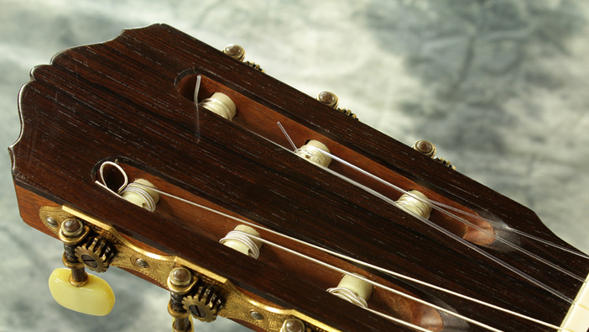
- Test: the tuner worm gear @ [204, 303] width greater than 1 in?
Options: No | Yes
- No
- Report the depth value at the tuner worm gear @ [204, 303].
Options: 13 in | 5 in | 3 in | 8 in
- 13 in
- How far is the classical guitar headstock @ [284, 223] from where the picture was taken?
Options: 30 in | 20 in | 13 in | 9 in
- 13 in
